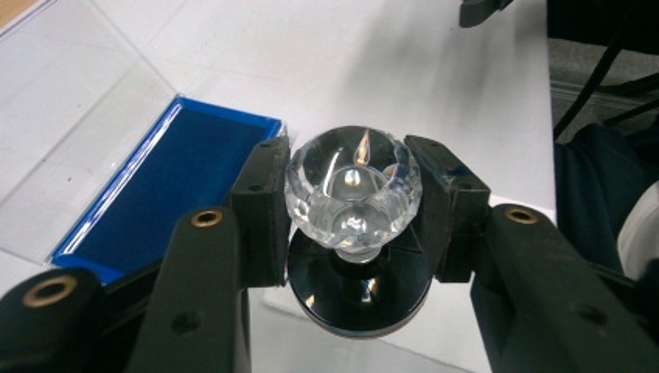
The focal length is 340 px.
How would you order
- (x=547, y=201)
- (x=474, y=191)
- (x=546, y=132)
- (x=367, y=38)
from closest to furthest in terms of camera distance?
1. (x=474, y=191)
2. (x=547, y=201)
3. (x=546, y=132)
4. (x=367, y=38)

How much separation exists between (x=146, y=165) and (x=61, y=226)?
0.065 metres

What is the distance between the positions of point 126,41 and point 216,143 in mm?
178

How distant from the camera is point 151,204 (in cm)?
20.2

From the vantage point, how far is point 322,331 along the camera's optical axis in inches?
6.93

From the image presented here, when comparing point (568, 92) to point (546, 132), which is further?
point (568, 92)

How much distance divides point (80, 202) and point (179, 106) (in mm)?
91

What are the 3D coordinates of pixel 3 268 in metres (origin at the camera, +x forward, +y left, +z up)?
(0.198, 0.192, -0.048)

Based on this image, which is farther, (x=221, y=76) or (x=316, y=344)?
(x=221, y=76)

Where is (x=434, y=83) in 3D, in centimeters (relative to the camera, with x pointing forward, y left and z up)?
(27.0, -8.4, 8.3)

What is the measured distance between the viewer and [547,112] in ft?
0.818

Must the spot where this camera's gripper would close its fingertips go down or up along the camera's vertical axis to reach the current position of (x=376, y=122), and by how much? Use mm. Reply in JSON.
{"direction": "up", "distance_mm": 44}

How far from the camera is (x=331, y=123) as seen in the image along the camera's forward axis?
25.0 centimetres

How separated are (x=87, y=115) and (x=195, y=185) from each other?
13.1cm

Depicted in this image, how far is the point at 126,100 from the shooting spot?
0.270m

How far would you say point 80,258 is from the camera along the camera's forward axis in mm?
184

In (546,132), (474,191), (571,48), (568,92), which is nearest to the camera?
(474,191)

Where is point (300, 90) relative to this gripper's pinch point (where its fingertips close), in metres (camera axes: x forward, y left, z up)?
(0.162, 0.028, 0.072)

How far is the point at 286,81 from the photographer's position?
276 millimetres

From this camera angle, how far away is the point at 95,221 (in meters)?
0.196

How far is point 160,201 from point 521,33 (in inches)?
12.70

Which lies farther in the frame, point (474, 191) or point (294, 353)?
point (294, 353)

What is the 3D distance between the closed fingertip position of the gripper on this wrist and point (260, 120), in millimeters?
144

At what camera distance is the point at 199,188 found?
20.7cm

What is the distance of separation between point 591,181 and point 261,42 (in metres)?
0.315

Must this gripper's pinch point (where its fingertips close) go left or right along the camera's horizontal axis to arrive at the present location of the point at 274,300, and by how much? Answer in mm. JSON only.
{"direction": "left", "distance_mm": 35}

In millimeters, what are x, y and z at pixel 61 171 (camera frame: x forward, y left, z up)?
(234, 188, 11)
